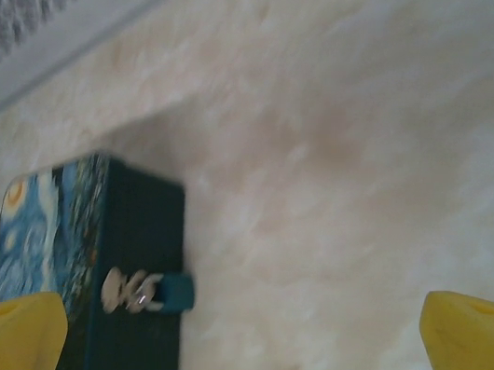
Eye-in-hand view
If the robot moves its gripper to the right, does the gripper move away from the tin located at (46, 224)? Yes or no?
yes
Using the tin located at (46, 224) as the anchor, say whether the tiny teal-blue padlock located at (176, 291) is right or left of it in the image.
right
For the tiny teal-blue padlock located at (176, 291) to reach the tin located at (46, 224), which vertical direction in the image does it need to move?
up
